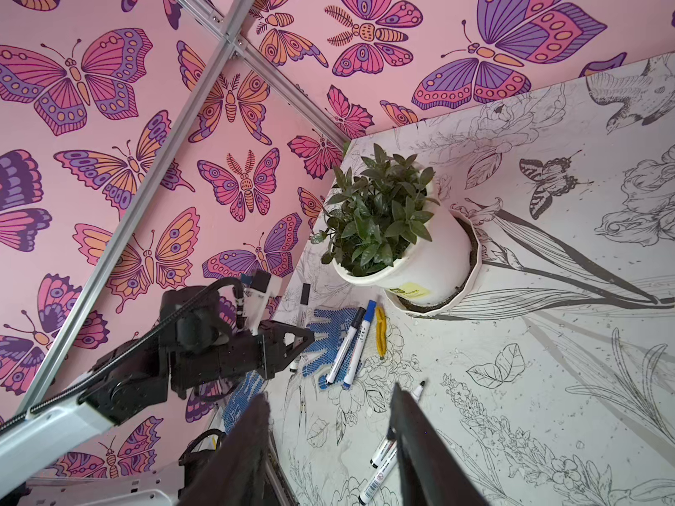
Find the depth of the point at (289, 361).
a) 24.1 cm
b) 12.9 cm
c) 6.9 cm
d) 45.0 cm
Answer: d) 45.0 cm
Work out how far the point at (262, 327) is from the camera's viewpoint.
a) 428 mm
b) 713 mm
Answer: a) 428 mm
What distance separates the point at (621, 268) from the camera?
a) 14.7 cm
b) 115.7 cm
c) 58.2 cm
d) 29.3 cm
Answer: d) 29.3 cm
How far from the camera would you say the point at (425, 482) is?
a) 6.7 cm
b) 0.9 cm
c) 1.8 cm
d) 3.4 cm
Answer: a) 6.7 cm
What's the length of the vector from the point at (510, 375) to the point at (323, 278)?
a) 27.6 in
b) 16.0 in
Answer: b) 16.0 in
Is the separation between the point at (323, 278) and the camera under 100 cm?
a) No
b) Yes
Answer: b) Yes
